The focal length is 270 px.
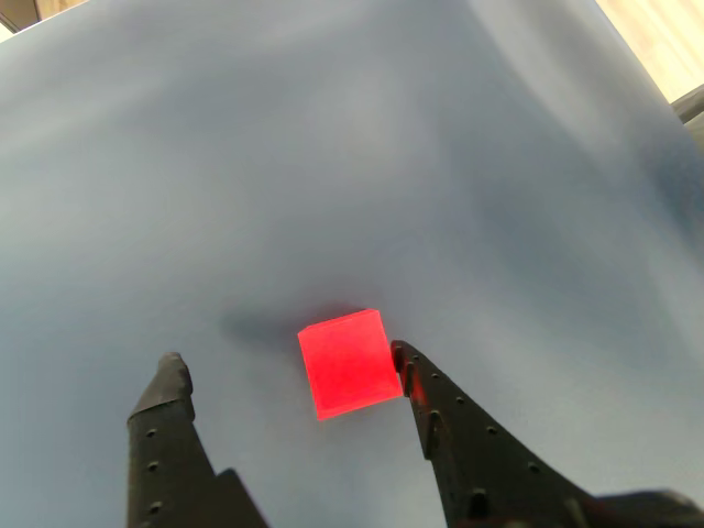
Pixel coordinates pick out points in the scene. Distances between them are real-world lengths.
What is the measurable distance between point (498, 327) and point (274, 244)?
133 mm

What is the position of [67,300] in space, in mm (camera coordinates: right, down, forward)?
(-154, 21, 150)

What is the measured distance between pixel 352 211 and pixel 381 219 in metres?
0.02

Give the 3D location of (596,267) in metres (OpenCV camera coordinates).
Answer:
(0.143, 0.002, 0.153)

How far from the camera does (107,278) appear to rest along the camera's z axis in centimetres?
15.2

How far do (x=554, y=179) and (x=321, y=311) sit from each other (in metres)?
0.16

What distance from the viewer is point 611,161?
16.0cm

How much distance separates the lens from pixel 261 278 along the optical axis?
0.502 ft

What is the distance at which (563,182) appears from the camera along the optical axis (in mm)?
159

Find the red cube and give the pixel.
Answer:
[349,361]

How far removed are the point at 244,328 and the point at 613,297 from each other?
0.21 meters

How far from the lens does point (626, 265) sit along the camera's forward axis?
0.502 feet

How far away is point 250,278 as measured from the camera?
0.15 meters

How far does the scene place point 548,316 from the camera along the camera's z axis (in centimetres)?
15.0

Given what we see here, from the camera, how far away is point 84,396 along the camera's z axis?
14.3cm
